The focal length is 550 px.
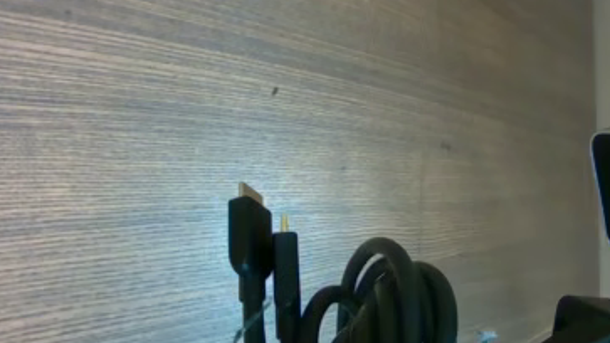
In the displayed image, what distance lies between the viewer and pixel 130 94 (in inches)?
11.74

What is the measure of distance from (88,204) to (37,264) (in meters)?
0.036

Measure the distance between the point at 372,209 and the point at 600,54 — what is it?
578 mm

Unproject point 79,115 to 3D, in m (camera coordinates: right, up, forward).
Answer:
(-0.109, 0.027, 0.281)

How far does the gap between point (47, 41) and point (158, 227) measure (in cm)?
10.6

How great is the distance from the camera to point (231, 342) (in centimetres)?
33.3

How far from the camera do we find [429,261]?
0.476 meters

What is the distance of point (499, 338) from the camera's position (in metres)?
0.563

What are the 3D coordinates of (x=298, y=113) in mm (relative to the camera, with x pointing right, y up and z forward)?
(-4, 39, 377)

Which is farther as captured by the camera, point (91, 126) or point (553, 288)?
point (553, 288)

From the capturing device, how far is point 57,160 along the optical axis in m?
0.273

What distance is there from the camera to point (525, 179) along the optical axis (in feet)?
2.016

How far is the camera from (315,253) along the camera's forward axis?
38.4 cm

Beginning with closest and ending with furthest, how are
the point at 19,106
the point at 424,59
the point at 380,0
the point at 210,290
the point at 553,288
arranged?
the point at 19,106 < the point at 210,290 < the point at 380,0 < the point at 424,59 < the point at 553,288

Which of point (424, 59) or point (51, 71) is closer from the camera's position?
point (51, 71)

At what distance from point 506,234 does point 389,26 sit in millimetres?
275

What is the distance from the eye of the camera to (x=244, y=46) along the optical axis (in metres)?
0.349

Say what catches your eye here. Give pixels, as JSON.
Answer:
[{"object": "coiled cables", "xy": [375, 327]}]
